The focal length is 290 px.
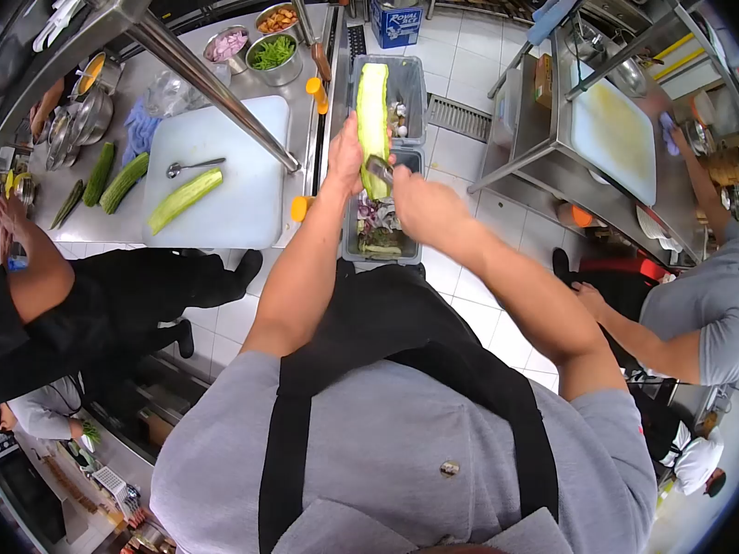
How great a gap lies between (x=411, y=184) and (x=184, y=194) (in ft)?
1.616

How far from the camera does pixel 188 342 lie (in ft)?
4.671

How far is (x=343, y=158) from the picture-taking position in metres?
0.377

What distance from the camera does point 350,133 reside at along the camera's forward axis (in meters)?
0.370

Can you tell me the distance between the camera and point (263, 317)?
339 mm

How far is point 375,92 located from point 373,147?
0.092 m

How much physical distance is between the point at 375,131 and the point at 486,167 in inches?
42.97

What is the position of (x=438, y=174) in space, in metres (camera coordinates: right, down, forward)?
(0.358, -0.520, 1.361)

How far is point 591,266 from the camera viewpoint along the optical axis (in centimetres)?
130.3

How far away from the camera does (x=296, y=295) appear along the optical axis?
0.360 metres

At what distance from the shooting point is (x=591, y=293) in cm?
60.6

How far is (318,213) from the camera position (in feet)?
1.279

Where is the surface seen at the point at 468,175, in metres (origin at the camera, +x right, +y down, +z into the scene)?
(0.507, -0.513, 1.320)

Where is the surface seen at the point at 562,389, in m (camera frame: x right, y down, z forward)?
(0.214, 0.127, 0.243)

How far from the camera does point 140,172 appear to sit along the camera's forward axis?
53.5 cm
